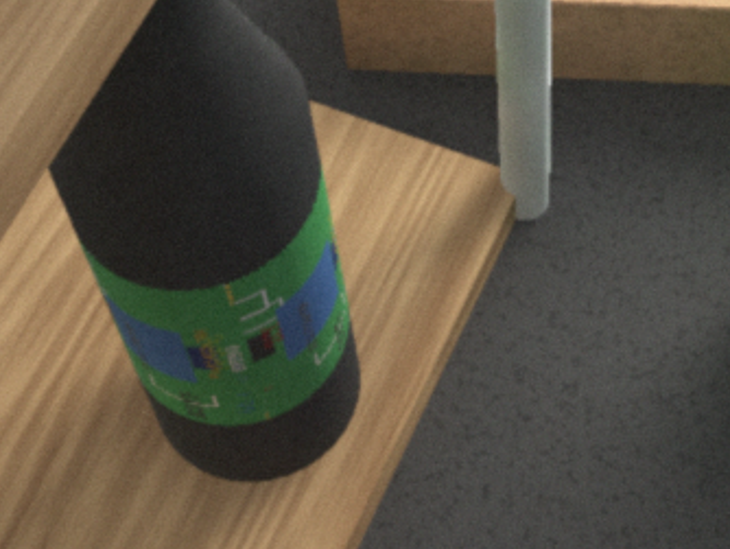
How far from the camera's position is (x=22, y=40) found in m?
0.245

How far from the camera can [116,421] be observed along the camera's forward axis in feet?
1.711

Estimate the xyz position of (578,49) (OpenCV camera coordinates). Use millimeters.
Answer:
(68, -71, 565)

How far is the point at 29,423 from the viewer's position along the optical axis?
523 mm

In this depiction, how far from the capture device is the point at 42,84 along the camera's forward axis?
241 mm

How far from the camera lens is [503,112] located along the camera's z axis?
20.06 inches

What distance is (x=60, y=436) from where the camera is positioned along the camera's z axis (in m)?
0.521

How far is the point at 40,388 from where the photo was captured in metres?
0.528

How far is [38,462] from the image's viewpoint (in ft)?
1.697

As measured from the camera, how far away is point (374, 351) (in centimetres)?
52.5
